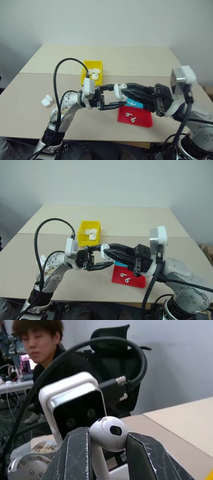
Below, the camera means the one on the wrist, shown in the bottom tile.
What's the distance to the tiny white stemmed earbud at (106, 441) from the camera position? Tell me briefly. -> Depth: 96 mm.
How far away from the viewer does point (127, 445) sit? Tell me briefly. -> 95 mm, roughly.
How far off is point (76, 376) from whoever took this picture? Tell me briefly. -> I'd estimate 184 mm.
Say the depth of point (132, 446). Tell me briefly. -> I'd estimate 88 mm.
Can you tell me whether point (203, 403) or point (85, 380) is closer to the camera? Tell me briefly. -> Point (85, 380) is nearer the lens.
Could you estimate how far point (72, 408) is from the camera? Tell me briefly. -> About 169 mm.
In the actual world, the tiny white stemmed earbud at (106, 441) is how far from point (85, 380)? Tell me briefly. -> Estimated: 90 mm.
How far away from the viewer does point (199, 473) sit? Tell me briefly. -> Maybe 456 mm.
